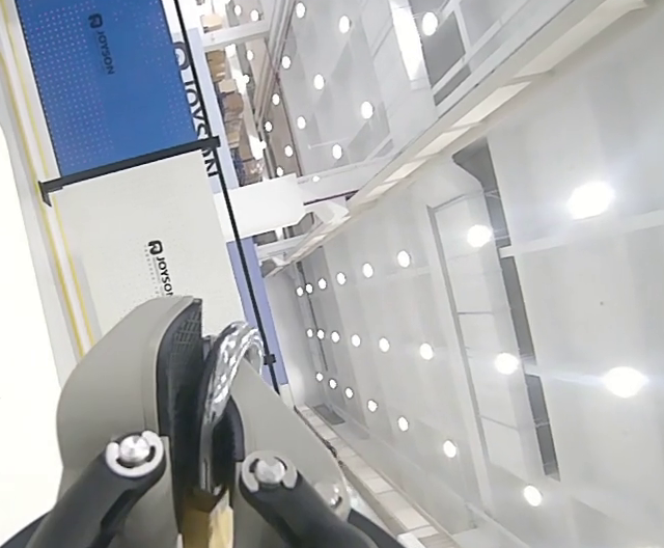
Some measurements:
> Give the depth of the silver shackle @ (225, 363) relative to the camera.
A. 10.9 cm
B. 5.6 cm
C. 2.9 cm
A
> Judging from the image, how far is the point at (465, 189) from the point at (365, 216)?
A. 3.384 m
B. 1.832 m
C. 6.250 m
B
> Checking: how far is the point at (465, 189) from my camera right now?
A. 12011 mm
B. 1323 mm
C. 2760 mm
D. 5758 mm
D
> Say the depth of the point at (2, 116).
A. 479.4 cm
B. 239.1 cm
B
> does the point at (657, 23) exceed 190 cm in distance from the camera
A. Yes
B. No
A
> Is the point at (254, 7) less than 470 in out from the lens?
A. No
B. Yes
B
